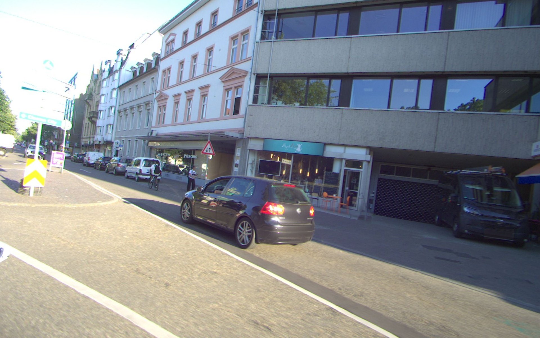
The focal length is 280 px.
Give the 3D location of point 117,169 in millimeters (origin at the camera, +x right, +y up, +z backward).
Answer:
(-13190, 581, -23878)

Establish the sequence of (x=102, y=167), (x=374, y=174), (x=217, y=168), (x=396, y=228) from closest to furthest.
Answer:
1. (x=396, y=228)
2. (x=374, y=174)
3. (x=217, y=168)
4. (x=102, y=167)

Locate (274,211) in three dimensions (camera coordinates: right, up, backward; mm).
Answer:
(57, -646, -5285)

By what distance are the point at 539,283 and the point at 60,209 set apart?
11217mm

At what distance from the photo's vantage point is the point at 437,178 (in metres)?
18.8

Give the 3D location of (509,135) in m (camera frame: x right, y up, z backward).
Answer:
(11.03, 1.82, -12.84)

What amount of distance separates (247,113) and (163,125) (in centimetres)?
1420

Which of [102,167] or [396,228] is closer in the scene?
[396,228]

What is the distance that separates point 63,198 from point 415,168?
17437 mm

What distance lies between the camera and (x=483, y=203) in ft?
32.7

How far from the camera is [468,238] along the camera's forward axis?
34.2 ft

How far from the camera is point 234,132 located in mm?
19308

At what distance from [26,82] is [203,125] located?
15628 mm

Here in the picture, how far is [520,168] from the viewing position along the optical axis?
1404 cm

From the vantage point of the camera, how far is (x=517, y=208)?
959 cm

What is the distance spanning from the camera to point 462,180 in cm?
1099

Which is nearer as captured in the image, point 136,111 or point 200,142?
point 200,142

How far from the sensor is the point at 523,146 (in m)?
12.6

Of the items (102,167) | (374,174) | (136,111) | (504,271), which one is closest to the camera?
(504,271)

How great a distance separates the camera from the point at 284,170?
17271 millimetres

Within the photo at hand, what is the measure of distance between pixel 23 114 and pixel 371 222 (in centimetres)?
1246

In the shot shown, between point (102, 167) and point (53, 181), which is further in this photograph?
point (102, 167)

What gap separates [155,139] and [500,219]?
2591 cm
